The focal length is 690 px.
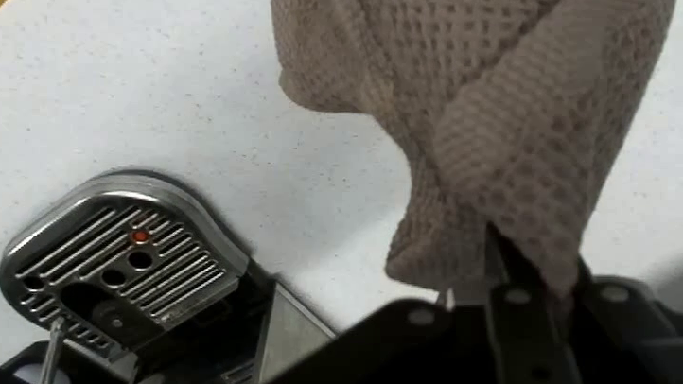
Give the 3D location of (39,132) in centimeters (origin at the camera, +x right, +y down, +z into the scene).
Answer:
(-23.2, -4.6, 55.7)

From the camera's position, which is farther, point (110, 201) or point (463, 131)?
point (110, 201)

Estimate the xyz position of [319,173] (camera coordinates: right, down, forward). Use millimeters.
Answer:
(-18, -15, 581)

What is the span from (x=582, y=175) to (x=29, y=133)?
1.678 feet

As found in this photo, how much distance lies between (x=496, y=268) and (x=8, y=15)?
47.0 cm

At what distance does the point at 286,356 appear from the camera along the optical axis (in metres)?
0.580

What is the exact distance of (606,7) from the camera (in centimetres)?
14.1

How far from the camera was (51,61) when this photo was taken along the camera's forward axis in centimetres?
52.0

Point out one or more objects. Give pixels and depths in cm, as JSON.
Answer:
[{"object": "espresso machine", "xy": [116, 267], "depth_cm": 58.2}, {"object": "cloth", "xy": [471, 20], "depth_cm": 14.7}]

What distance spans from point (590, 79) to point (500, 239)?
0.037 metres

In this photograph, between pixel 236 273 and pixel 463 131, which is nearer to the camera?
pixel 463 131

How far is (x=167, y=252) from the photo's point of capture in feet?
1.878

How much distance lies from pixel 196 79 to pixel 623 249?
0.415 meters

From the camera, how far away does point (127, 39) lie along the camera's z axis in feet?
1.674

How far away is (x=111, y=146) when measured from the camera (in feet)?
1.851

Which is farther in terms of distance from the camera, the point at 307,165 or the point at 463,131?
the point at 307,165

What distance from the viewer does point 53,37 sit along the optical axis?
509 mm

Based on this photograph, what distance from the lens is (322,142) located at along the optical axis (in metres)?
0.563
